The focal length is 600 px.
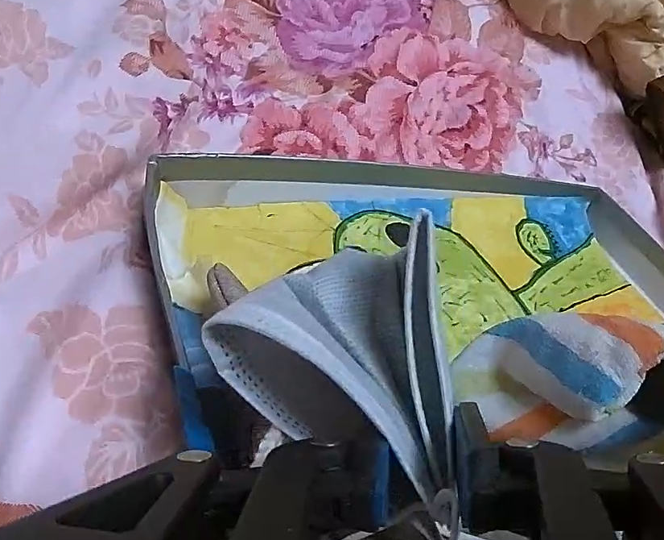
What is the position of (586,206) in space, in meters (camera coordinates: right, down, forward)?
(0.205, -0.052, 0.456)

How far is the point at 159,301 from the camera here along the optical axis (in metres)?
0.256

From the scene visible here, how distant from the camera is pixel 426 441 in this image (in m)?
0.127

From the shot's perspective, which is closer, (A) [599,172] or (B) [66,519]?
(B) [66,519]

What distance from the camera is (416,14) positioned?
475 millimetres

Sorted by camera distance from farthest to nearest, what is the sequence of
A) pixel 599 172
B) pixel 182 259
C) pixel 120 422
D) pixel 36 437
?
pixel 599 172
pixel 182 259
pixel 120 422
pixel 36 437

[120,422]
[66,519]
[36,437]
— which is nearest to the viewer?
[66,519]

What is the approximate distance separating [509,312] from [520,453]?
0.257 meters

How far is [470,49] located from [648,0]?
0.185m

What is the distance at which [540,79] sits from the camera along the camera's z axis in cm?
51.7

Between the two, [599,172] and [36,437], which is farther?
[599,172]

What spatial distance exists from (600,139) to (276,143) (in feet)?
1.086

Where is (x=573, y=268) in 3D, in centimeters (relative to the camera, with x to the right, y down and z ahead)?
(17.1, -0.1, 40.5)

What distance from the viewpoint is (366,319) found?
0.145 m

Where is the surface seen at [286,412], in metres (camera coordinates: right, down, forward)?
(-0.013, 0.037, 0.156)

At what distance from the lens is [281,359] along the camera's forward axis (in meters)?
0.154

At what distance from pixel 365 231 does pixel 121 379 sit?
0.182 m

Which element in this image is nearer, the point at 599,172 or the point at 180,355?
the point at 180,355

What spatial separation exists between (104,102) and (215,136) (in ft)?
0.259

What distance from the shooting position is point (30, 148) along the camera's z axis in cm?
25.3

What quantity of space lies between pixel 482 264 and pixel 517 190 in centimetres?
8.8

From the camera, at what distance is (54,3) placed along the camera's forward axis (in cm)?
32.2

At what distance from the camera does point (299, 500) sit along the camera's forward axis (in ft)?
0.270
